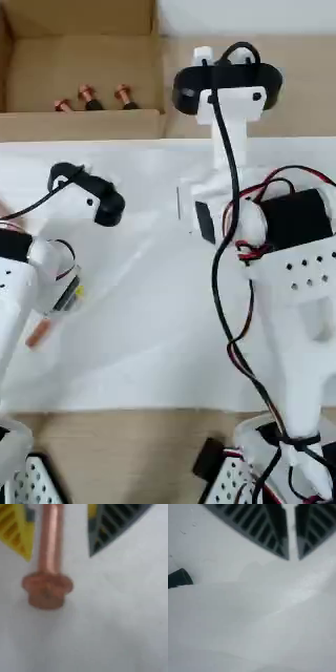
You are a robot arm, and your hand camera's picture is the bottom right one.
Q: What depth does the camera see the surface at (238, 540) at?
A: About 28.6 cm from the camera.
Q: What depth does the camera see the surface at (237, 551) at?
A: About 28.7 cm from the camera.
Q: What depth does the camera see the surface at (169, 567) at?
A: About 32.7 cm from the camera.
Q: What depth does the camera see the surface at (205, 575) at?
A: About 30.3 cm from the camera.
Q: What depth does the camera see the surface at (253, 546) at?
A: About 27.9 cm from the camera.
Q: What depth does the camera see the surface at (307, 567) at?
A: About 25.3 cm from the camera.
